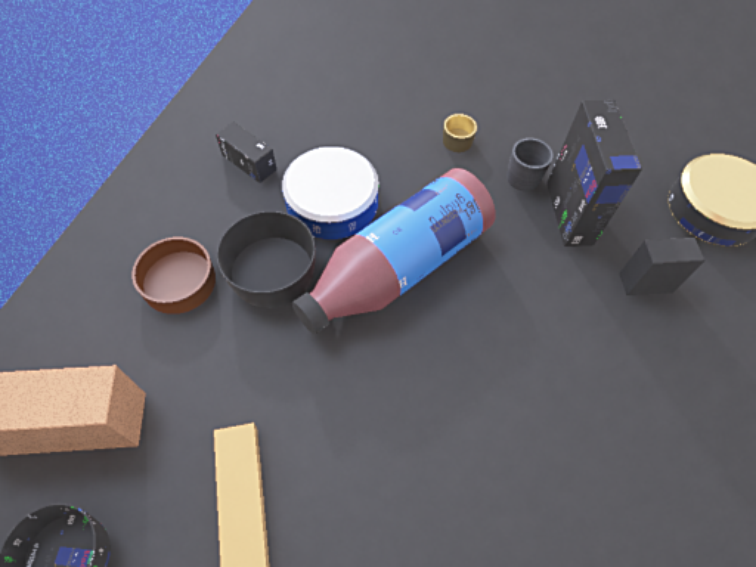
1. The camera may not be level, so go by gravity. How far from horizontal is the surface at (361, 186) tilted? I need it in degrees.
0
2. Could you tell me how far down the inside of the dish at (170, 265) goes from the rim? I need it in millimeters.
19
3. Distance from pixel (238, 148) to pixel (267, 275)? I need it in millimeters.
128
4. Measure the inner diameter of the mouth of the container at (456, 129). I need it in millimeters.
29
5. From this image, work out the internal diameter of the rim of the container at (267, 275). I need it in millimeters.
77
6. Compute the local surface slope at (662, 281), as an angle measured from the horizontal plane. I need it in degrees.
90
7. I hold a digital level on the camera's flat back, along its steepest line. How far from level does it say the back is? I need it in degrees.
30
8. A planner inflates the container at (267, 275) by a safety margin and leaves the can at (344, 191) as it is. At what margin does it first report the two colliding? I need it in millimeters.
8
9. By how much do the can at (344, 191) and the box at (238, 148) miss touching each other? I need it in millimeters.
26
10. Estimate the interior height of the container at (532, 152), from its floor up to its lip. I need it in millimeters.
33
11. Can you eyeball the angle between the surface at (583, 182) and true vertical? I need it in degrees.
0
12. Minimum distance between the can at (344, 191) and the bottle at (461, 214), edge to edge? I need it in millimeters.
19
